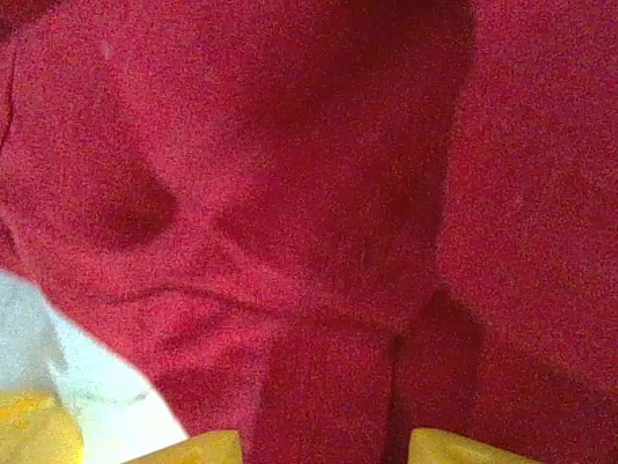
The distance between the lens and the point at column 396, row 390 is 12 cm.
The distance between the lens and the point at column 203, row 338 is 13 cm.
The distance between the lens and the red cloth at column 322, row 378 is 12 cm.
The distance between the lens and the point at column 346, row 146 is 11 cm.
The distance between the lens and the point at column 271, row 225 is 11 cm.
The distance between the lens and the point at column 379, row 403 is 12 cm.
